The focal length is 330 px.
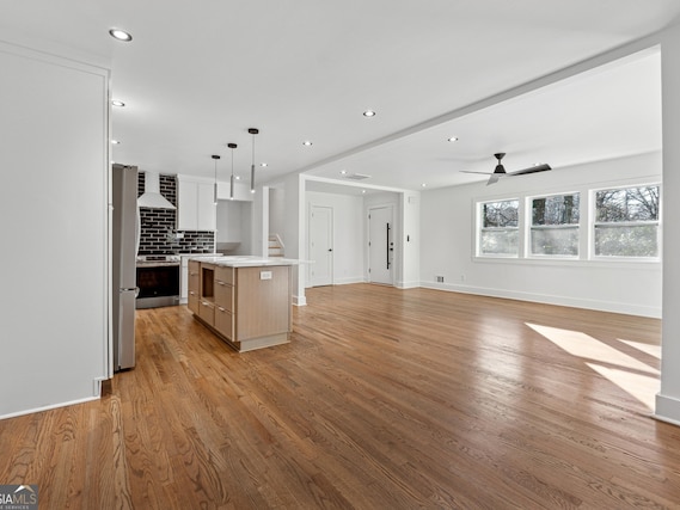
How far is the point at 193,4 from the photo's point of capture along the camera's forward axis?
78.1 inches

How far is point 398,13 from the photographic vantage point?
2064mm

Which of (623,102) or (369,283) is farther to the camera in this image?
(369,283)

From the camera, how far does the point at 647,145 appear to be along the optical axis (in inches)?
182

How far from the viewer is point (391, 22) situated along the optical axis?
2.14 m

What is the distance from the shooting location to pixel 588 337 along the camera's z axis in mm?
3988

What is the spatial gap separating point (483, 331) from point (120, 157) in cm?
610

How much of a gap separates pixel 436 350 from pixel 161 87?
3.65 meters

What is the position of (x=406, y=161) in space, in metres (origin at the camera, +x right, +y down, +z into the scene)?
(1.11, -1.54, 5.52)

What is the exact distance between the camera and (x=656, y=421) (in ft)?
6.85

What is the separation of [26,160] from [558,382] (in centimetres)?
421

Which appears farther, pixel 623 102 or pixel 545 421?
pixel 623 102

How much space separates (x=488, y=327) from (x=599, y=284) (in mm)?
2711

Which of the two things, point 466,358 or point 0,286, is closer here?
point 0,286

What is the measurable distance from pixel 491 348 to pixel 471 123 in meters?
2.48

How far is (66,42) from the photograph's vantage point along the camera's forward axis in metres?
2.34

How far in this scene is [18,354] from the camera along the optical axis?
2.23 meters

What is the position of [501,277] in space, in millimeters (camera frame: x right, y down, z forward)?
(3397, 477, 6990)

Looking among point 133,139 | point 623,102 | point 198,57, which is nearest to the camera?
point 198,57

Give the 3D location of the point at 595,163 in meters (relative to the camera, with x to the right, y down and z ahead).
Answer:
(4.32, -1.55, 5.59)

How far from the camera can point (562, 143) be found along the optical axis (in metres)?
4.53

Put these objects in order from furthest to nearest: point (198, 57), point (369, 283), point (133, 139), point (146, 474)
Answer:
point (369, 283) → point (133, 139) → point (198, 57) → point (146, 474)

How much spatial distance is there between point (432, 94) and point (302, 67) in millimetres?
1250
